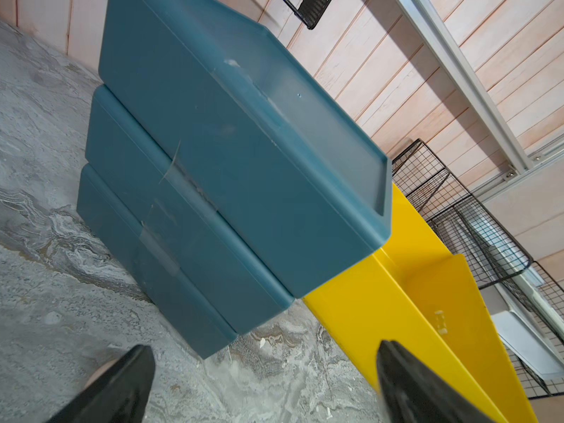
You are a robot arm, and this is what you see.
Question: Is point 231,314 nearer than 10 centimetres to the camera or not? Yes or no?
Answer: No.

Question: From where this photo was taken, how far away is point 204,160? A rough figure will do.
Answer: I'd estimate 14 centimetres.

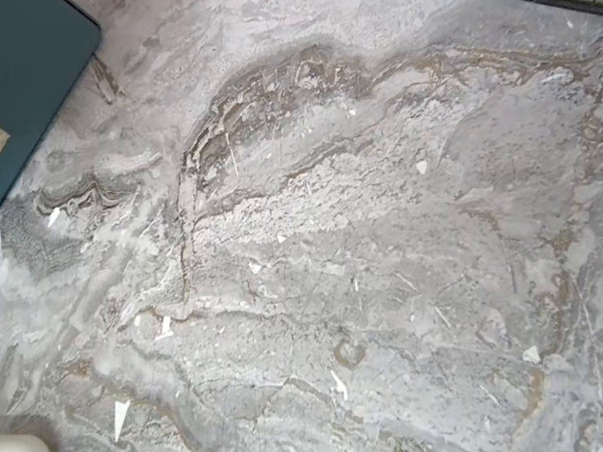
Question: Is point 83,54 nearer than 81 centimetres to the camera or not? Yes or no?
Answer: Yes.

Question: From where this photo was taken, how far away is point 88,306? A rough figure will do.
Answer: I'd estimate 32 centimetres.

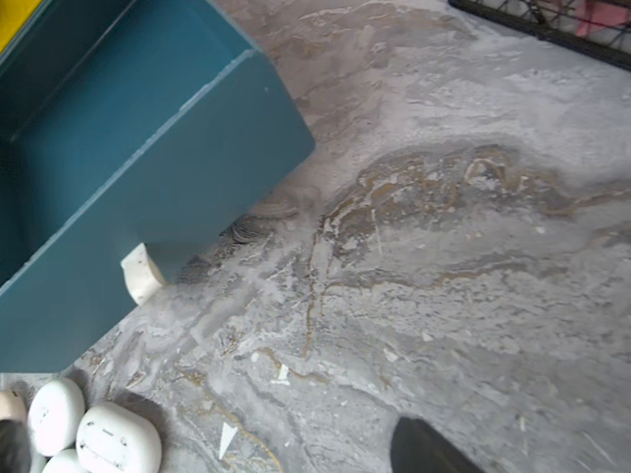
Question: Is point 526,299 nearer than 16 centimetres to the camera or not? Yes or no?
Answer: No.

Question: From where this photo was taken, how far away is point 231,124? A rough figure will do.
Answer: I'd estimate 15 centimetres.

